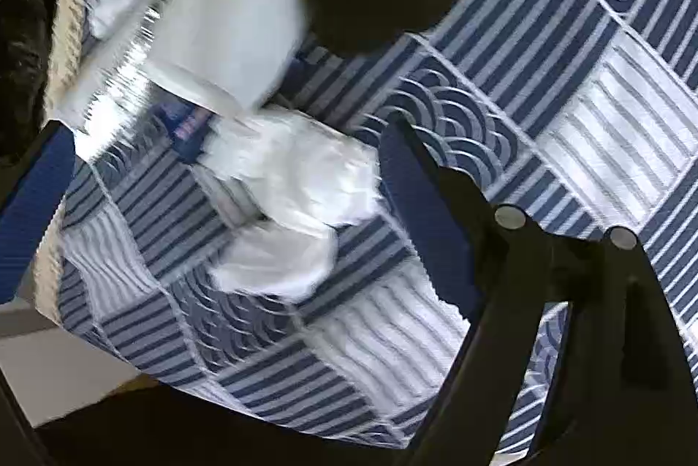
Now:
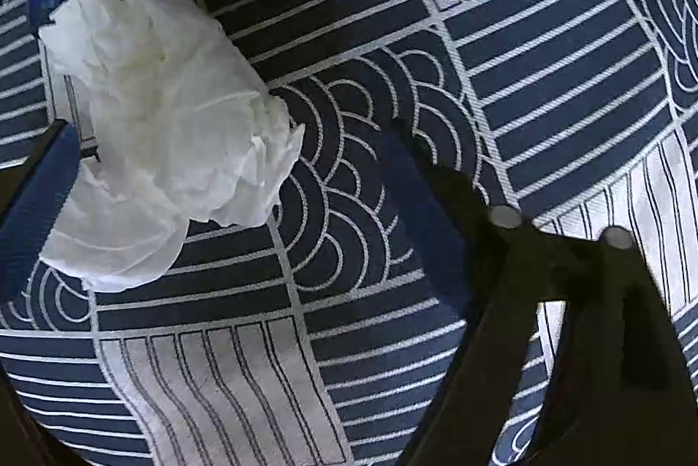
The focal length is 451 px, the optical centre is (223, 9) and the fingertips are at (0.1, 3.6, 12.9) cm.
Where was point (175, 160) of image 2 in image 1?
[310, 197]
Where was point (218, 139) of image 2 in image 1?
[329, 175]
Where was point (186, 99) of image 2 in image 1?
[303, 161]
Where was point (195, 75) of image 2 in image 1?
[302, 147]
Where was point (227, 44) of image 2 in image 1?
[312, 121]
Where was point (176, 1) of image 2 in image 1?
[271, 113]
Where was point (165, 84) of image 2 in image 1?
[288, 159]
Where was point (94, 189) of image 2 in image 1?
[268, 235]
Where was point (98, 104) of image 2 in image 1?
[253, 186]
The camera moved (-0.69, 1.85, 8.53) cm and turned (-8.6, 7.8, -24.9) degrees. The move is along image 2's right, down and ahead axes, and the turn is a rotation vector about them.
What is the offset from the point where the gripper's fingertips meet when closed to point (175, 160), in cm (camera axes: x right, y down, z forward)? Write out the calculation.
Match in image 1: (310, 197)
Lens distortion: too large to triangulate
Estimated depth ~ 11.2 cm
Right of the camera ~ -1.3 cm
Down from the camera ~ 3.9 cm
Offset = (right, down, depth) - fingertips = (-1.3, 3.9, 11.2) - (0.1, 3.6, 12.9) = (-1.4, 0.3, -1.7) cm
Between the fingers? yes
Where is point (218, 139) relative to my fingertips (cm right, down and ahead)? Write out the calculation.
Match in image 1: (329, 175)
Lens distortion: too large to triangulate
Estimated depth ~ 11.4 cm
Right of the camera = (x - centre x) * depth / focal length = (218 - 223) * 11.4 / 451 = -0.1 cm
Down from the camera = (y - centre y) * depth / focal length = (139 - 9) * 11.4 / 451 = 3.3 cm
Offset = (right, down, depth) - fingertips = (-0.1, 3.3, 11.4) - (0.1, 3.6, 12.9) = (-0.2, -0.3, -1.5) cm
Between the fingers? yes
